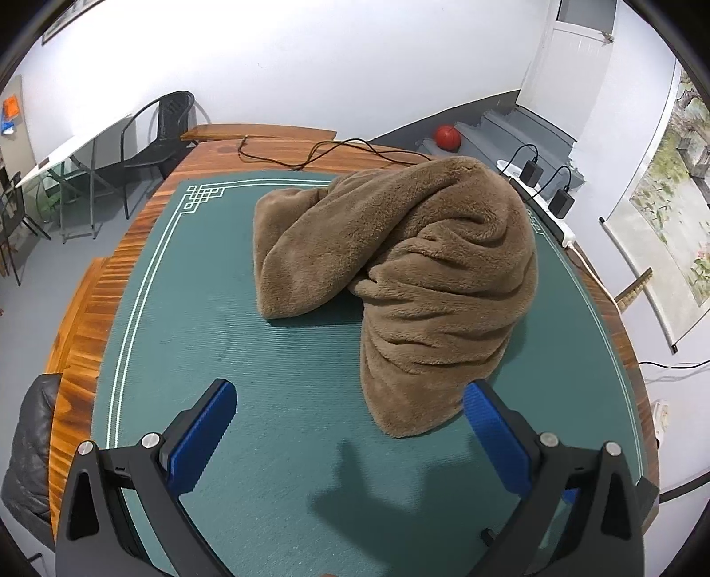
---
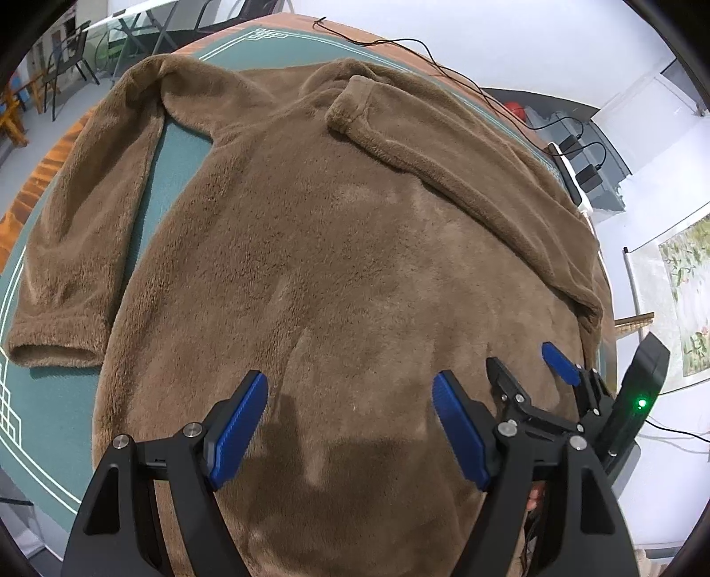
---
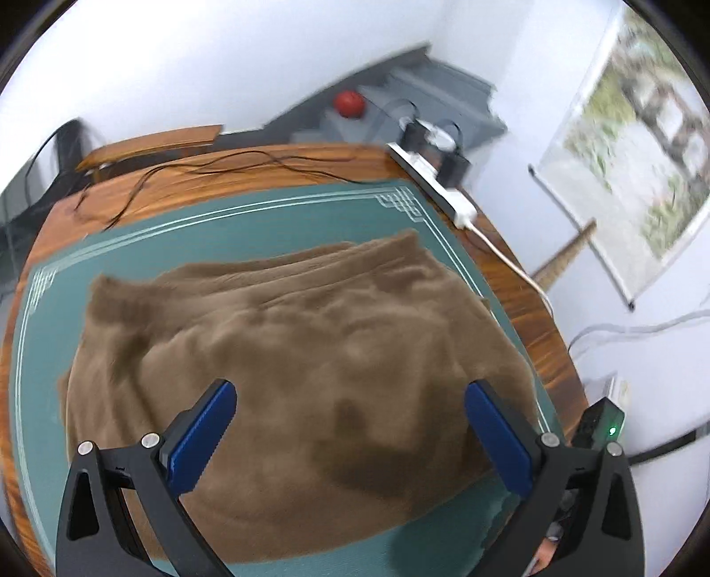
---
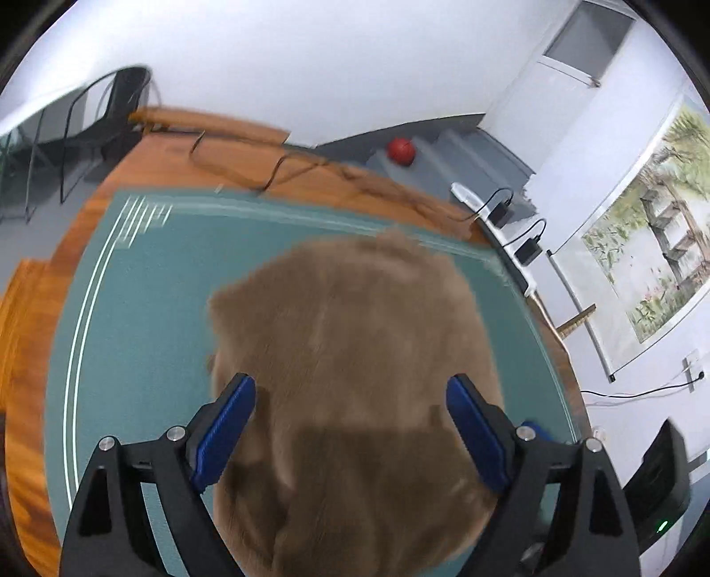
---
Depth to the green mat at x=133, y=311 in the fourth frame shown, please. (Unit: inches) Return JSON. {"value_in": 7.8}
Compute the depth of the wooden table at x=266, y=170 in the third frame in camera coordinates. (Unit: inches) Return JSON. {"value_in": 17.1}
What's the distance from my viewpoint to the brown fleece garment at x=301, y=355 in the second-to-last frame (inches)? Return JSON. {"value_in": 8.9}
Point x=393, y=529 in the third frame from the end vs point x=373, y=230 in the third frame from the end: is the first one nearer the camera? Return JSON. {"value": true}
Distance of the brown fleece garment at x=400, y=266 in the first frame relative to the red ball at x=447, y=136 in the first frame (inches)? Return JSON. {"value_in": 73.4}
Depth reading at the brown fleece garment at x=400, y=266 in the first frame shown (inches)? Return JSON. {"value_in": 7.7}
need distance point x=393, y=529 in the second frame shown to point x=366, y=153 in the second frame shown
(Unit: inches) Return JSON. {"value_in": 11.5}
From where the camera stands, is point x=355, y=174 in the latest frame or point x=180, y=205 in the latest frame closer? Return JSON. {"value": "point x=180, y=205 in the latest frame"}
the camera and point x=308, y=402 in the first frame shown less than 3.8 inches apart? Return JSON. {"value": false}
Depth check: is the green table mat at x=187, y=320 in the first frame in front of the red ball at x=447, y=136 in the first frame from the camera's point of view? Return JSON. {"value": true}
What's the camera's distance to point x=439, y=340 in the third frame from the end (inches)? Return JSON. {"value_in": 7.1}
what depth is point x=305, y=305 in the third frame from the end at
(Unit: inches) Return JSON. {"value_in": 6.2}
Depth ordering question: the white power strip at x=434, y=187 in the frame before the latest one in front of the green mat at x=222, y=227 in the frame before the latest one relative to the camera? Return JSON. {"value": false}
